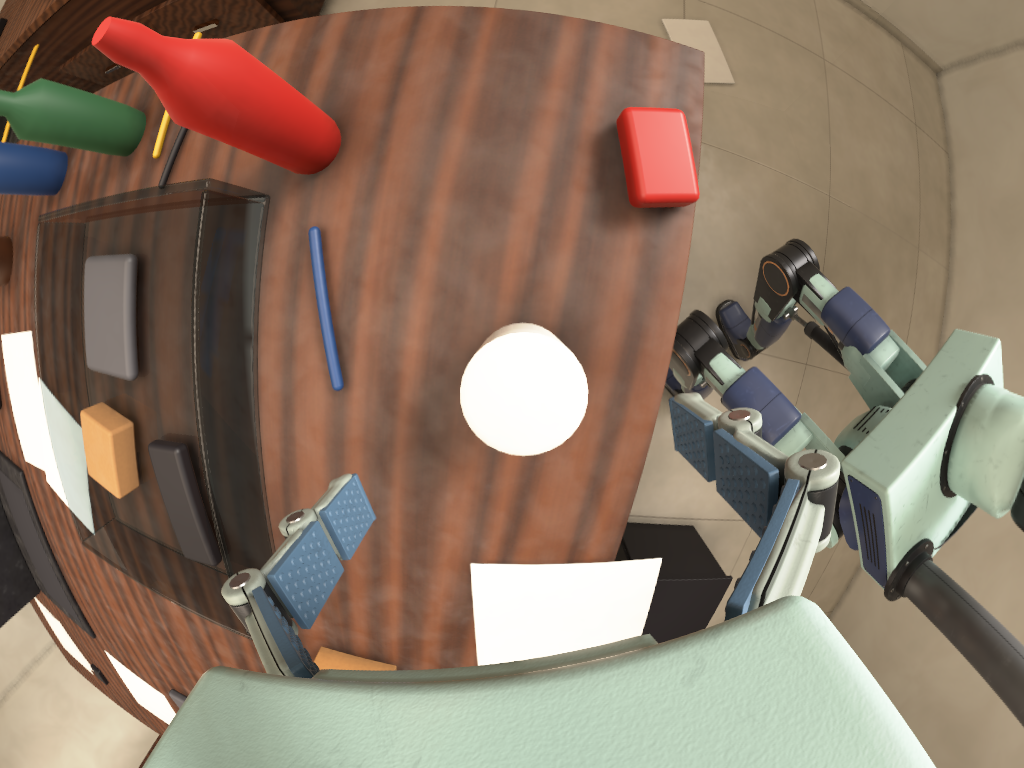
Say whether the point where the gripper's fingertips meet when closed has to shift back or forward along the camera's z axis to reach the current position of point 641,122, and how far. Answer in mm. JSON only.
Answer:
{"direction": "forward", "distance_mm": 108}

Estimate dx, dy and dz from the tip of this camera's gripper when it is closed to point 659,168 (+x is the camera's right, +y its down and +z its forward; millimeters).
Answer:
(121, -212, 118)

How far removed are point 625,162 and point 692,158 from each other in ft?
0.20

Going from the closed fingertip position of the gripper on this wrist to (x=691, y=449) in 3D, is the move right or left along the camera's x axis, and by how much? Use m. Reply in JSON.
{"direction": "right", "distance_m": 0.069}

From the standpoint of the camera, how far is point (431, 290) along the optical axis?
1.139 ft

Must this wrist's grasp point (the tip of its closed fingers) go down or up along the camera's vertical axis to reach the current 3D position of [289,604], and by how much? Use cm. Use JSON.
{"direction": "down", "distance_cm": 3.5}

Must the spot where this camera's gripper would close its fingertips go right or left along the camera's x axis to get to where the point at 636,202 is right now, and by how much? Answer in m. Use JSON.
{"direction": "right", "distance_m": 0.105}

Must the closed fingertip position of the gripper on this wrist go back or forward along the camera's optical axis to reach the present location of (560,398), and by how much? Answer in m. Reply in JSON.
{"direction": "forward", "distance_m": 0.104}

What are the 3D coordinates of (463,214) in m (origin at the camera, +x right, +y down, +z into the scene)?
(-0.043, -0.149, 0.331)

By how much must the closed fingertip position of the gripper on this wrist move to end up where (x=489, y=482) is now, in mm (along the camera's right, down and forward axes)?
(-23, 64, 225)

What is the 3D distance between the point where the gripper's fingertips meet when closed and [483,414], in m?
0.11

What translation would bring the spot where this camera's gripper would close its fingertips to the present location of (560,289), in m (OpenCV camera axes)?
(0.042, -0.117, 0.179)

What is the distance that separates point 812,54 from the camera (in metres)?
0.82

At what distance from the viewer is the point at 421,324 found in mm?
355

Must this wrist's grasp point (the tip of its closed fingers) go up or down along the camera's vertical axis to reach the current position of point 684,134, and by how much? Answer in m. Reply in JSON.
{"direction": "up", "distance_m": 0.247}

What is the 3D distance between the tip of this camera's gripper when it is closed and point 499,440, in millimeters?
113

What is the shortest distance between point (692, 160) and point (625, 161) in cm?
5.9

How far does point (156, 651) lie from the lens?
1.762ft

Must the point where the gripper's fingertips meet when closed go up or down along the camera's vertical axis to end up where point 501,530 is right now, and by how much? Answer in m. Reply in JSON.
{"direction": "down", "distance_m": 0.120}

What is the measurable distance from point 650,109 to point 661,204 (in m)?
0.09
